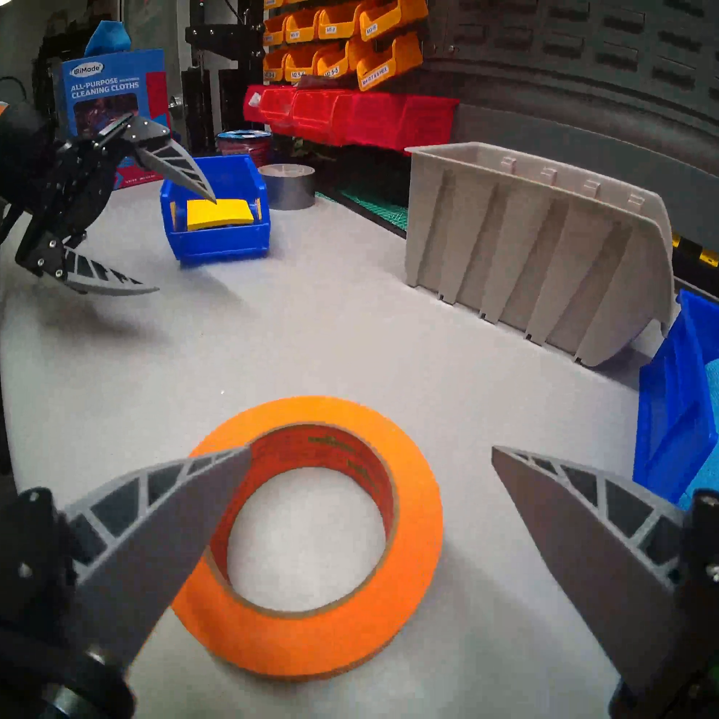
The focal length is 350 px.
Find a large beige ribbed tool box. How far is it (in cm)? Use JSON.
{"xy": [556, 250], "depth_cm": 25.1}
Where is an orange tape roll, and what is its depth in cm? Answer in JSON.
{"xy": [331, 433], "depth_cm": 16.0}
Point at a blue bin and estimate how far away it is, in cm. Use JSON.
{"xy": [675, 440], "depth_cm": 16.3}
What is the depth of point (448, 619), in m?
0.130
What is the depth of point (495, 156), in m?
0.358
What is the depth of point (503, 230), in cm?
26.8
